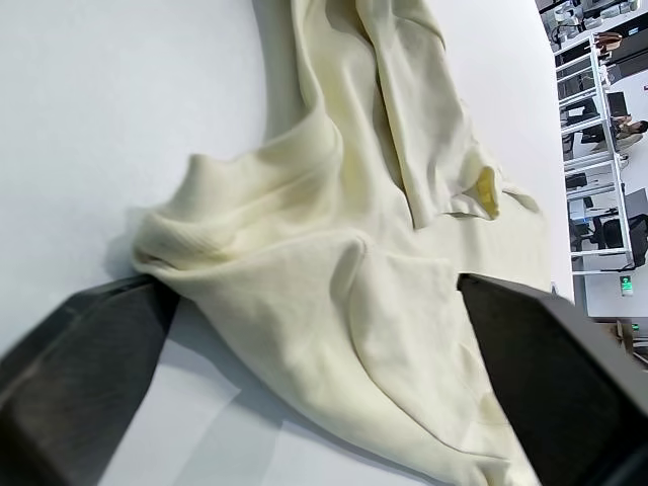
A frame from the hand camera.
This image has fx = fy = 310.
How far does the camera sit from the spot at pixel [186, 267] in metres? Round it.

Approximately 0.08 m.

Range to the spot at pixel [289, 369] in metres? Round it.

Depth: 0.09 m.

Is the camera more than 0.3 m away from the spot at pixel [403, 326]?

No.

